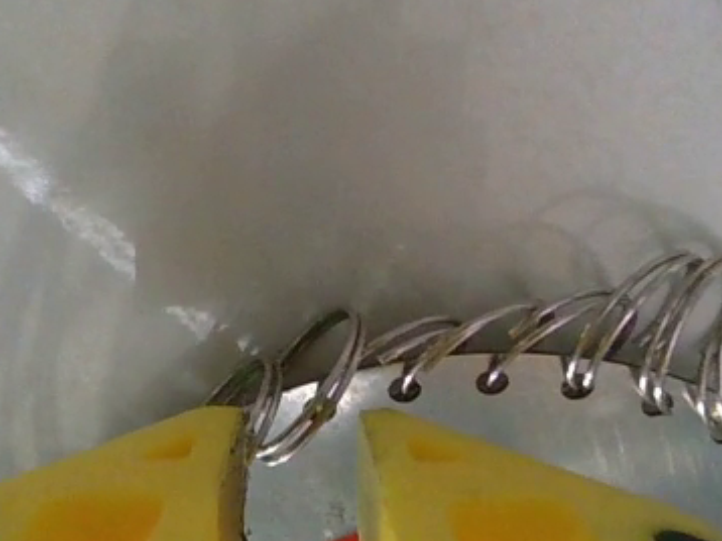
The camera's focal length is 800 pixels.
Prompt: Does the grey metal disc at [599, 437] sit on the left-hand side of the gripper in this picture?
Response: no

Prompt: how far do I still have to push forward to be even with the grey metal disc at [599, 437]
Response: 1.1 cm

